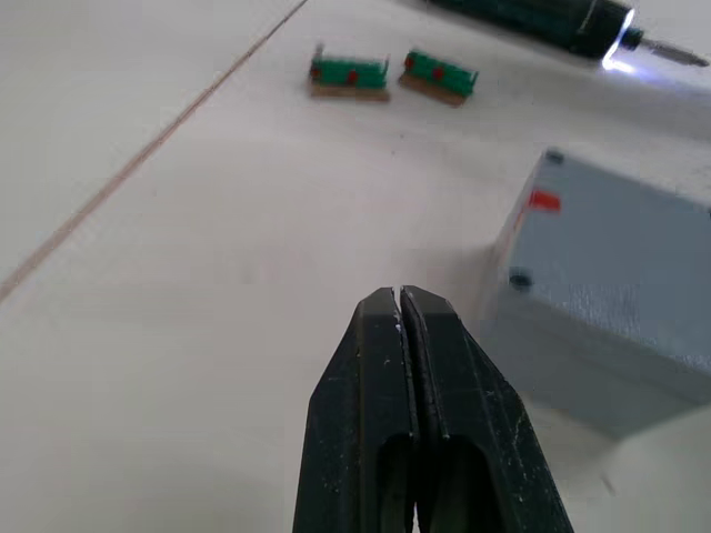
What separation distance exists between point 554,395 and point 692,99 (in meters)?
0.293

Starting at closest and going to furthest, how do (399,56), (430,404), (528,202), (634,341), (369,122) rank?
(430,404)
(634,341)
(528,202)
(369,122)
(399,56)

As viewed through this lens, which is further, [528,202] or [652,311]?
[528,202]

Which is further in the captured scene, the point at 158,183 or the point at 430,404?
the point at 158,183

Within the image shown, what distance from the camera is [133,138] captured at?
22.5 centimetres

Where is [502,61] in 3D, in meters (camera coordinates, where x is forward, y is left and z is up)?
(0.316, -0.107, 0.149)

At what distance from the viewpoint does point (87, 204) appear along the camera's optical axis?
0.195m

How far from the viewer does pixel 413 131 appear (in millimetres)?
253

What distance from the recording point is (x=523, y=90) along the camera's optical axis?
0.296 meters

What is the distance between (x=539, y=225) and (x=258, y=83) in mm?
196

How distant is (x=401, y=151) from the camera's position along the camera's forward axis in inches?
9.47

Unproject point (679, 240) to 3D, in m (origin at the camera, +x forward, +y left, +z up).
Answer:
(0.146, -0.110, 0.008)

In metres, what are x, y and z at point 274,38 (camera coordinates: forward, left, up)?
(0.298, 0.055, 0.156)

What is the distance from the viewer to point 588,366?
0.137 m

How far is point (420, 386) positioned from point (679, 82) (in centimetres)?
39.0

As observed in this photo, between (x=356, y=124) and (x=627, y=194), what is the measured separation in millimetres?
146

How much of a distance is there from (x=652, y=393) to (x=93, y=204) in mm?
229

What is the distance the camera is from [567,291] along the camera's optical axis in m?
0.128

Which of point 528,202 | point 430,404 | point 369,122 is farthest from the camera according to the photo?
point 369,122

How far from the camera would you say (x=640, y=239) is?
5.69 inches

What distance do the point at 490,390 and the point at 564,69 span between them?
335mm

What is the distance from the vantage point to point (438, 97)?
27.5 centimetres

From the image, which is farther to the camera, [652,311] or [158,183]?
[158,183]
